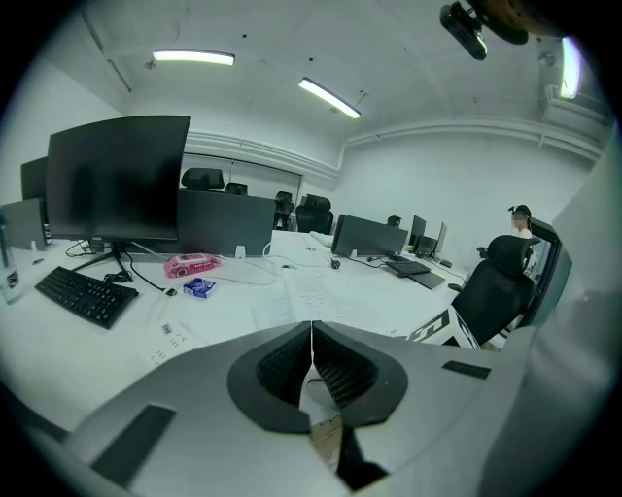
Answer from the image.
- Looking at this photo, what's the depth of the book near [321, 291]?
- ~1.5ft
- Looking at this photo, what's the depth of pixel [433, 168]?
- ~6.1ft
- Looking at this photo, what's the depth of pixel [197, 277]?
- ~1.3ft
